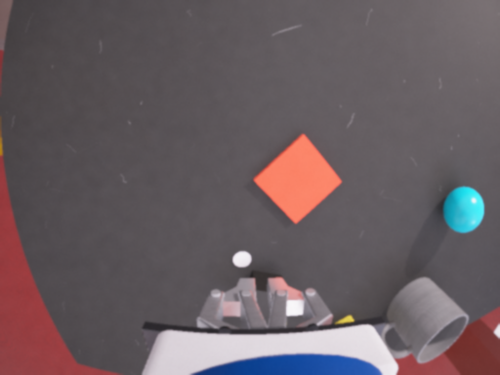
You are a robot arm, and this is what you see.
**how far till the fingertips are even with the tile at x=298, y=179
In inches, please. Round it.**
4in.

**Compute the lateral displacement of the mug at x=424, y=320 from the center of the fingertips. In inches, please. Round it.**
Right 9in.

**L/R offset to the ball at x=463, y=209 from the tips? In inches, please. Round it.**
Right 10in.

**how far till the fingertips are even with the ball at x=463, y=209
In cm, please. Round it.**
8cm.

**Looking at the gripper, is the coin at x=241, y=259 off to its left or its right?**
Left.

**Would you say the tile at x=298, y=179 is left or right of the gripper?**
Right.

